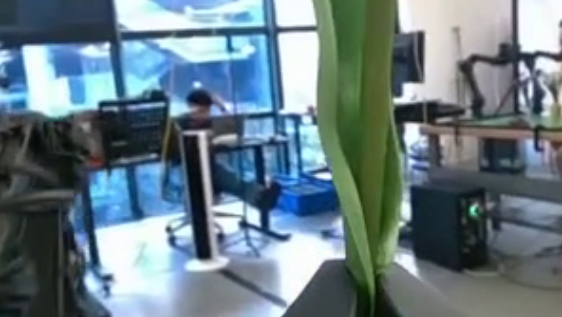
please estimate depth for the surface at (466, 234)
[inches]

Maybe 130.1 inches.

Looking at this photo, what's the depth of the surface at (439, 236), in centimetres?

The surface at (439, 236) sits about 338.3 centimetres away.

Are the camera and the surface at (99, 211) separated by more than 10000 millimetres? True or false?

false

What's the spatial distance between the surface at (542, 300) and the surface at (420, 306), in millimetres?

Approximately 3097 millimetres.

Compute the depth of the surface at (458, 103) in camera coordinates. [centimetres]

It's about 391.2 centimetres away.

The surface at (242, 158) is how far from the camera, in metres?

Depth: 4.221 metres.

